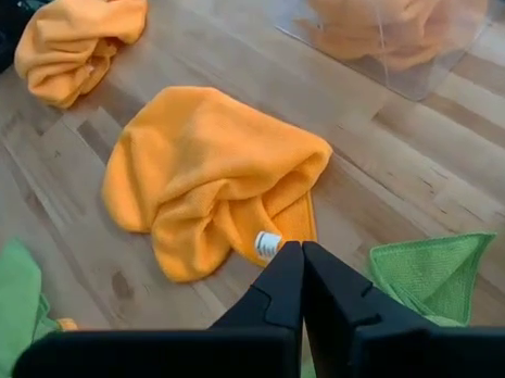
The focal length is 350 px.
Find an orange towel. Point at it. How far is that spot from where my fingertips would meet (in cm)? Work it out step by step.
Where the fingertips would meet: at (305, 256), depth: about 10.9 cm
Orange towel: at (215, 168), depth: about 31.8 cm
Forward = object depth - fingertip depth = 31.8 - 10.9 = 20.9 cm
Right of the fingertips: about -6.1 cm
Down from the fingertips: about -4.3 cm
Total distance = sqrt(forward^2 + right^2 + down^2) = sqrt(20.9^2 + (-6.1)^2 + (-4.3)^2) = 22.2 cm
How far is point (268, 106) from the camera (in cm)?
38.5
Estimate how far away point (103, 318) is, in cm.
34.3
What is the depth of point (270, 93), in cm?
39.1
